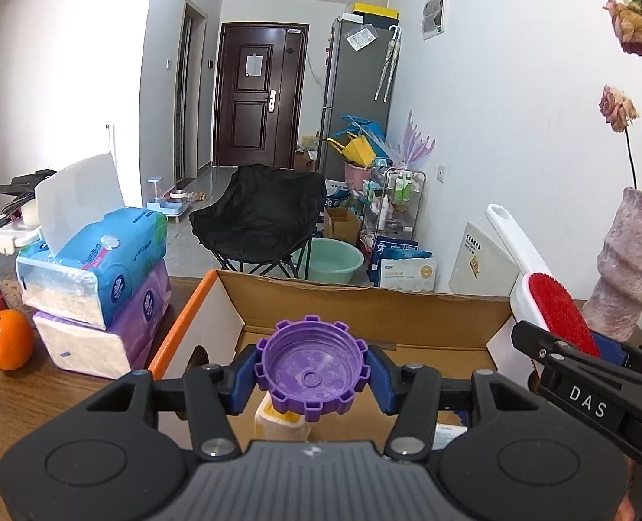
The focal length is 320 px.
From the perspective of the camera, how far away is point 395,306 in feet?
0.997

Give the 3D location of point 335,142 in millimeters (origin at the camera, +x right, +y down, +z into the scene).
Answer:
(115, -924, 2413)

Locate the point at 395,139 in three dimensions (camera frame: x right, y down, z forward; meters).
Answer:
(0.575, -0.942, 2.345)

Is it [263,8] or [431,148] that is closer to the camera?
[431,148]

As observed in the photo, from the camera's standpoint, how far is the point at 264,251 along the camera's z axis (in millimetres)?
1295

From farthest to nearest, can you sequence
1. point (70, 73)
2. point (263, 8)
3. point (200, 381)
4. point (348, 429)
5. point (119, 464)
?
point (263, 8), point (70, 73), point (348, 429), point (200, 381), point (119, 464)

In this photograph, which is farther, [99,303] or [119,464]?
[99,303]

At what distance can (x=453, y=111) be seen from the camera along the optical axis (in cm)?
144.3

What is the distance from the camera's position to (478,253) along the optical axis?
3.972ft

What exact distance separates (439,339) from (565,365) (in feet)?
0.700

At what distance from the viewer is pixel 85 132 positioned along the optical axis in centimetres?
191.1

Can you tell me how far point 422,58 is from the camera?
5.894 ft

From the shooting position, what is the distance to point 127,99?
186.9cm

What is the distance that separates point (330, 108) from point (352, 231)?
1174mm

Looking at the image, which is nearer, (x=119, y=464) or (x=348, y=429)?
(x=119, y=464)

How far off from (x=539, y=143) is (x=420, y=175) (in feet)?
3.000

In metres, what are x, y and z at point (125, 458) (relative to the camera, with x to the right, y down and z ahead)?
(-0.039, 0.039, 0.047)

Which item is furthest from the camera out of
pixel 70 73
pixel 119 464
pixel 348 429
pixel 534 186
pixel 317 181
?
pixel 70 73

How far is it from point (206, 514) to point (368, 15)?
3099 millimetres

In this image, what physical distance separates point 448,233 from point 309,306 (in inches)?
53.66

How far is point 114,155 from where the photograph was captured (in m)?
2.031

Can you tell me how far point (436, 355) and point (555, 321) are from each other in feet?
0.562

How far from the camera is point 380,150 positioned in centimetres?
221.9
